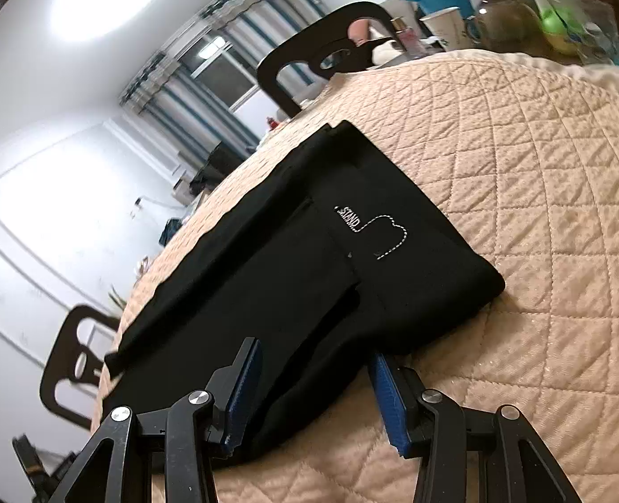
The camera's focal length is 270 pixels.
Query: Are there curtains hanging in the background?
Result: Yes, striped curtains hang beside a window in the background.
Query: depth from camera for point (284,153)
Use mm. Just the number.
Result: 451
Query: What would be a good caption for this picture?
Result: A robot gripper reaches toward folded black clothing on a quilted tablecloth.
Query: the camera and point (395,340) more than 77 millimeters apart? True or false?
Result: True
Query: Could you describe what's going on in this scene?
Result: A folded black garment with a small white design lies on a table covered by a quilted, peach-coloured cloth, with two dark gripper jaws with blue pads in front of it. Dark chairs stand around the table, and cups and other items sit at its far edge. The view is tilted, with white walls and striped curtains by a window behind.
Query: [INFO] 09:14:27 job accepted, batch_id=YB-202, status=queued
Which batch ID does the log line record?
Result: The log line records the batch ID YB-202.
